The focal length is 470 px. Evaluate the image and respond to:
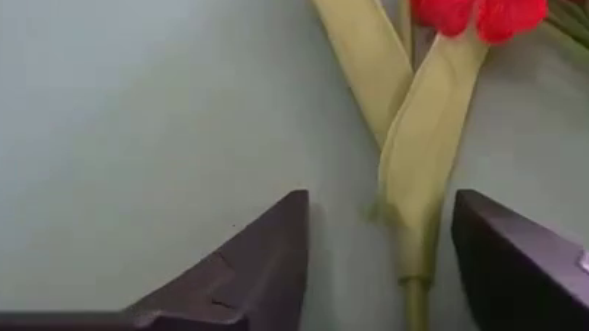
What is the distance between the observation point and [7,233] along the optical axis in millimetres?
117

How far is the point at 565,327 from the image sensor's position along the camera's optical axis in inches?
2.46

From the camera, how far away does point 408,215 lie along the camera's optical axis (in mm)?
101

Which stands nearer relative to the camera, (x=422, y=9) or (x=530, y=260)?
(x=530, y=260)

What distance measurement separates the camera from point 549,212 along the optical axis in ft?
0.340

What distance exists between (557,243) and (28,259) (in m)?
0.111

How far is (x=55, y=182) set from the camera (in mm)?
122

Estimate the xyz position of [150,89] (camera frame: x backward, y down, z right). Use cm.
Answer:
(-13.2, -2.1, -3.9)

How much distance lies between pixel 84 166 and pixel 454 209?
3.59 inches

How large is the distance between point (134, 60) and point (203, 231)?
58mm

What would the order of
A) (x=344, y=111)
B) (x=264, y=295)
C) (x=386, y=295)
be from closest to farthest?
1. (x=264, y=295)
2. (x=386, y=295)
3. (x=344, y=111)

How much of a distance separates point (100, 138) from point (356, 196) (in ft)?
0.222

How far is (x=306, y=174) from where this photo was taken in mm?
115

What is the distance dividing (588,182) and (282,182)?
2.91 inches

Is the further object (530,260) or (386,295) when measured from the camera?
(386,295)

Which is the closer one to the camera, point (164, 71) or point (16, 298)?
point (16, 298)

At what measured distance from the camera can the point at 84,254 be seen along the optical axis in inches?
4.44

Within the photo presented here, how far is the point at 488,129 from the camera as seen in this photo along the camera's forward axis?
11.3 centimetres

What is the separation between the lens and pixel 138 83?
0.134 metres

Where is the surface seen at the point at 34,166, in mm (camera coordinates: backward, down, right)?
(-125, 0, -64)

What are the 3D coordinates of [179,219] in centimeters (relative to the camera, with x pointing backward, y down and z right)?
(-11.4, 1.2, -2.6)

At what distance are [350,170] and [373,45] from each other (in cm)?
3.1

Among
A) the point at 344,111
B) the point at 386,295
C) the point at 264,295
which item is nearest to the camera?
the point at 264,295
